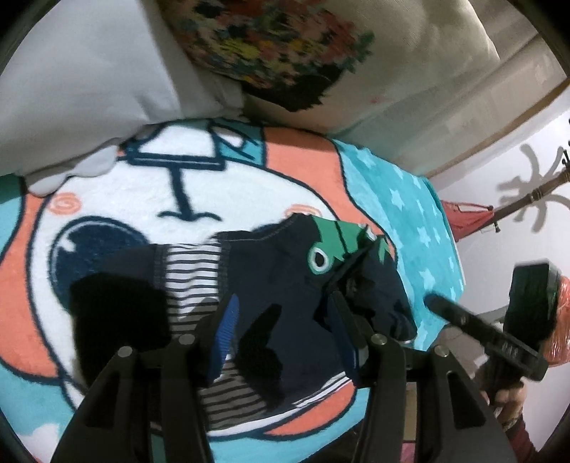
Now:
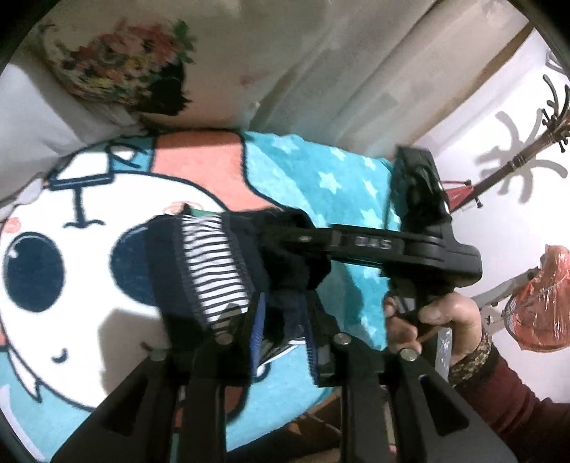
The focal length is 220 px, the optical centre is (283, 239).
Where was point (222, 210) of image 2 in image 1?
[334, 219]
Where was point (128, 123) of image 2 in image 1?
[236, 105]
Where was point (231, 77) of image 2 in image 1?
[367, 95]
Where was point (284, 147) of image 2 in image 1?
[365, 161]
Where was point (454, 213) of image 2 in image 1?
[474, 234]
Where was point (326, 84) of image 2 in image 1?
[408, 111]
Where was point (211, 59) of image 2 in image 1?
[367, 76]
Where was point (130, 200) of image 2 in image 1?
[250, 196]
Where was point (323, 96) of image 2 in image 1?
[402, 120]
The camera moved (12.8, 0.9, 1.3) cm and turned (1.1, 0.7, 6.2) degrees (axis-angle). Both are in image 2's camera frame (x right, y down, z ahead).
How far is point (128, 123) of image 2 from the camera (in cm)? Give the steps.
In image 1: (236, 105)
Lens distortion: too large to triangulate
Depth by eye ≈ 20.1 cm
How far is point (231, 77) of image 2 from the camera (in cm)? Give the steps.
In image 1: (367, 95)
Lens distortion: too large to triangulate
Depth by eye ≈ 18.0 cm
